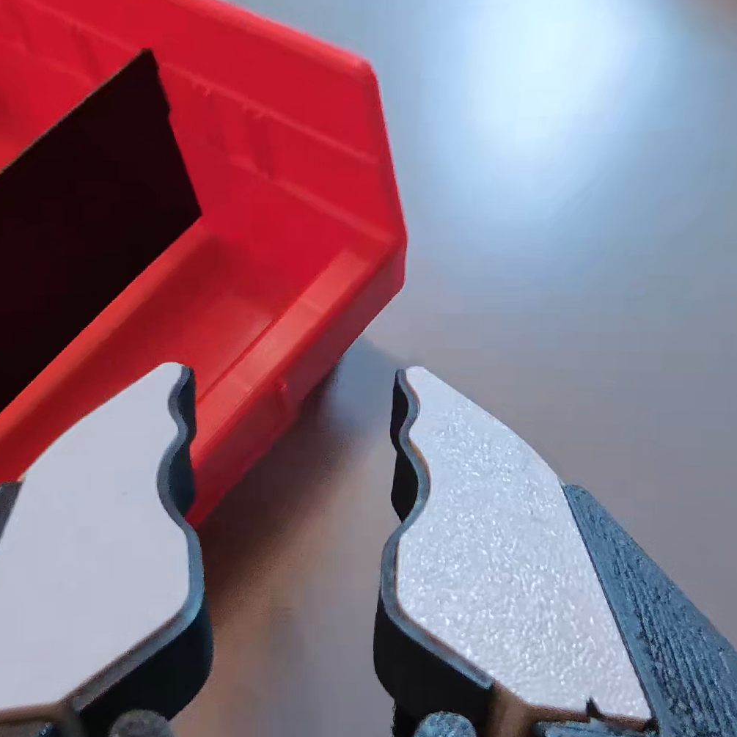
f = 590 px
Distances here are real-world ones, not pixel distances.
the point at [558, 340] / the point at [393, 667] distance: 181 mm
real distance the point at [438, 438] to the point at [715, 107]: 258 mm
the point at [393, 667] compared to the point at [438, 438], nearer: The point at [393, 667]
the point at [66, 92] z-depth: 255 mm
